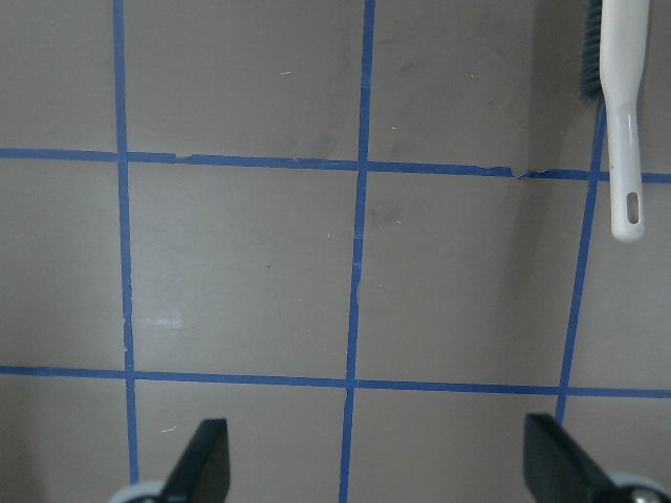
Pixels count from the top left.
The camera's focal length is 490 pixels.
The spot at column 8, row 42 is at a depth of 47.3 cm.
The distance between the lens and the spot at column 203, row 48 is 47.4 cm.
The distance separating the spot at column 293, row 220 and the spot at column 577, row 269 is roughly 30.5 cm.
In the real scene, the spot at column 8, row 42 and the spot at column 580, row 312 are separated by 64.6 cm, point to point.
